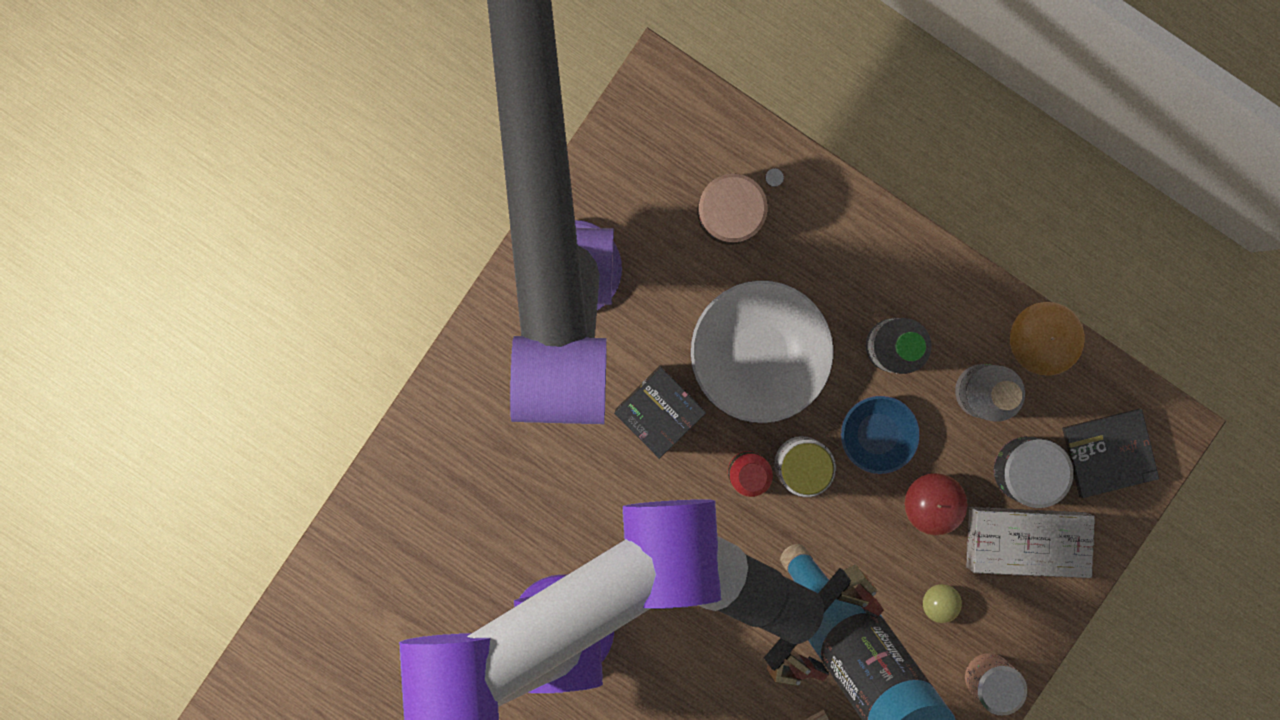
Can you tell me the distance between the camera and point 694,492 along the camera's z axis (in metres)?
3.328

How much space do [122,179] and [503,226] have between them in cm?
50.6

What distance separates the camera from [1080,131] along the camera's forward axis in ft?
12.758

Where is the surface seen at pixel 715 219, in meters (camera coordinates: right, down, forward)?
(0.081, -0.152, 3.215)

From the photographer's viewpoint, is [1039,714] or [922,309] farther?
[1039,714]

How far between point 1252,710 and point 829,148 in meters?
0.928

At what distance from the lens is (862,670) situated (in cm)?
292.7

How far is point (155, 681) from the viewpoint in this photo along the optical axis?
3.935m

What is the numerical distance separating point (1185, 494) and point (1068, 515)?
2.376ft

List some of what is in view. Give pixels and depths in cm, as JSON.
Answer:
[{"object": "box", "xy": [659, 412], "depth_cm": 313.1}, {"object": "can", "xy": [1033, 471], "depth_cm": 321.8}]

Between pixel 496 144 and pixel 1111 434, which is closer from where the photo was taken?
pixel 1111 434

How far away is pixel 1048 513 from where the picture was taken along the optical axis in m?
3.266

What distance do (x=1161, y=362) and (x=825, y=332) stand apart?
0.817 metres

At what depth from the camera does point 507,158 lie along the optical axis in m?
2.818

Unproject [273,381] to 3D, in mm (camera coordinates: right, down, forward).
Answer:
(-483, 28, 3931)

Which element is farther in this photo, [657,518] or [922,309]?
[922,309]

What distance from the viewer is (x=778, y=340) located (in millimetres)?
3323

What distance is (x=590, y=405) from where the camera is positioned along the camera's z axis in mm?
2754
